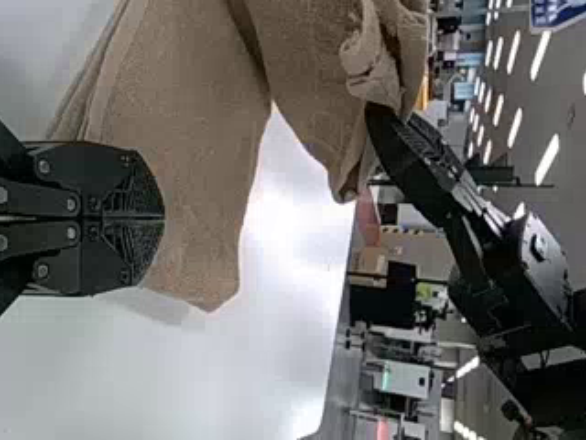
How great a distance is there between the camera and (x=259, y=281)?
44.0cm

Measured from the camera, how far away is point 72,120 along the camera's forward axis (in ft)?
0.639

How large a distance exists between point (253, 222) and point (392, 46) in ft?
0.764

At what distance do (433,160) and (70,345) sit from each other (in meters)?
0.240

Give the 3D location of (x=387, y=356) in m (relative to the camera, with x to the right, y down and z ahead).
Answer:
(1.204, 1.741, 5.041)

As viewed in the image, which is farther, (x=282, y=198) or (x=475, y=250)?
(x=282, y=198)

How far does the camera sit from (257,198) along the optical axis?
41.1 centimetres

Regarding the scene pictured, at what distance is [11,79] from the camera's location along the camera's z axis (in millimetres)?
170

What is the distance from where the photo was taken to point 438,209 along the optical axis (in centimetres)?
26.3

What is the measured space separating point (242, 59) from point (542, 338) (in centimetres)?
29.6

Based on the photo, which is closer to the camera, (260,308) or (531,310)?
(531,310)

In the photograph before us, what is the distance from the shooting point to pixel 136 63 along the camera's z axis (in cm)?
22.2

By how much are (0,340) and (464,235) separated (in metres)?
0.262

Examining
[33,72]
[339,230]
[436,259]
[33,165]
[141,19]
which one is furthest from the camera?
[436,259]

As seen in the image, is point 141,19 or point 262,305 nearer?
point 141,19

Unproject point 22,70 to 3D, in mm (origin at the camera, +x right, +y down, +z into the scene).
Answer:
(-119, -66, 174)

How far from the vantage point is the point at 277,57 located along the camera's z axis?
28.8 cm

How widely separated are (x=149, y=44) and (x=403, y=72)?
0.152 m

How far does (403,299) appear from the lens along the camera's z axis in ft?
12.166

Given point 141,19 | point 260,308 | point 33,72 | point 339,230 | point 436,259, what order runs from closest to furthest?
point 33,72 < point 141,19 < point 260,308 < point 339,230 < point 436,259

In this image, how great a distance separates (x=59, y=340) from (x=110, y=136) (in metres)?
0.110

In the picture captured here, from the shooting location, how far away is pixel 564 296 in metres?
0.272

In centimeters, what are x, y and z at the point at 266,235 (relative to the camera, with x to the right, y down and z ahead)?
(-3.0, 1.7, 44.6)
